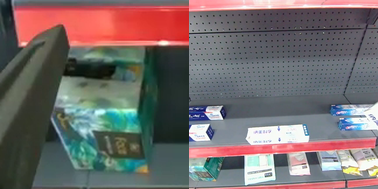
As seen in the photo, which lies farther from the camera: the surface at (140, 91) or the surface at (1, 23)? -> the surface at (140, 91)
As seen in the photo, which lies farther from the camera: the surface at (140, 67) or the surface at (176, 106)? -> the surface at (176, 106)
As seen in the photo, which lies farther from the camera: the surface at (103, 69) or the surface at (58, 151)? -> the surface at (58, 151)
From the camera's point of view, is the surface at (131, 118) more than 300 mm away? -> yes
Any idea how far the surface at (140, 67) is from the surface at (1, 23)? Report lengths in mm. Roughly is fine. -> approximately 247 mm
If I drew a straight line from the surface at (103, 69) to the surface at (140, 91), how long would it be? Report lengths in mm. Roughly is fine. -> approximately 69 mm
